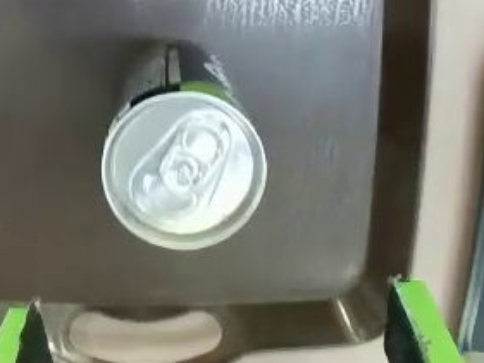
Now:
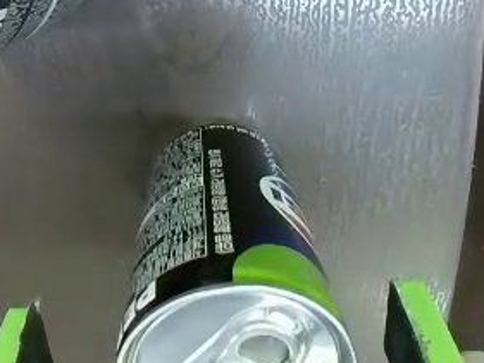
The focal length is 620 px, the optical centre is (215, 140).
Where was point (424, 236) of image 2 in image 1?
[343, 141]
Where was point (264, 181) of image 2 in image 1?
[207, 64]
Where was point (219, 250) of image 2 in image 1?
[171, 83]
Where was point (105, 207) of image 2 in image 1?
[89, 112]
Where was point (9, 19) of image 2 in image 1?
out of view
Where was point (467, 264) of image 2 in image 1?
[381, 166]
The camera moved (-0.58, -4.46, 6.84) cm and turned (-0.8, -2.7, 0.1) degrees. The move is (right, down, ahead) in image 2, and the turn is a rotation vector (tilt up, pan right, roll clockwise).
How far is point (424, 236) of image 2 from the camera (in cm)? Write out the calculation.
Match in image 1: (343, 141)
Lens distortion: too large to triangulate
Depth by eye ≈ 24.8 cm
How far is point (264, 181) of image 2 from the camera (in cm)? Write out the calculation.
Match in image 1: (207, 64)
Lens distortion: small
Without the rotation = (207, 64) rotated by (0.8, 2.7, -0.1) degrees = (236, 55)
Shift in y = 55 − 181 = -126 px
Pixels from centre = 55 − 140 = -85 px
Depth = (focal length × move down − pixels from centre × move ahead) ÷ shift = (620 × (-4.46) − (-85) × 6.84) ÷ (-126) = (-2765.2 − (-581.4)) ÷ (-126) = -2183.8 ÷ (-126) = 17.3 cm
